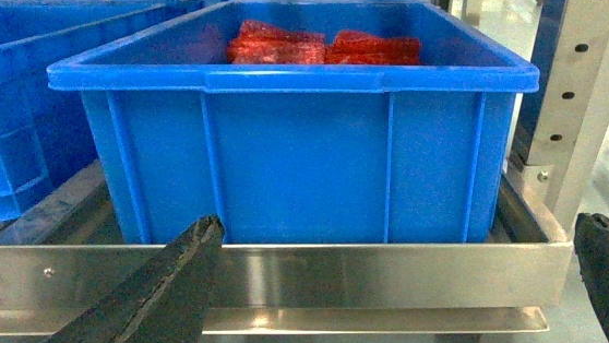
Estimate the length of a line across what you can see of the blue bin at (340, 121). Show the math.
Actual size ≈ 30.9 cm
Endpoints: (90, 121), (509, 121)
Apparent size = 509 - 90 = 419 px
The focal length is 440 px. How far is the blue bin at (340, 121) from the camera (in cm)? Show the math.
Depth = focal length * actual size / apparent size = 440 * 30.9 / 419 = 32.4 cm
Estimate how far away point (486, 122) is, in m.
0.323
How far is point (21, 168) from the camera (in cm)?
41.2
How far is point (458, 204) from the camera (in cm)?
35.5
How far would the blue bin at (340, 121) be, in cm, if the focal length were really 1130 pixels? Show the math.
Depth = focal length * actual size / apparent size = 1130 * 30.9 / 419 = 83.3 cm
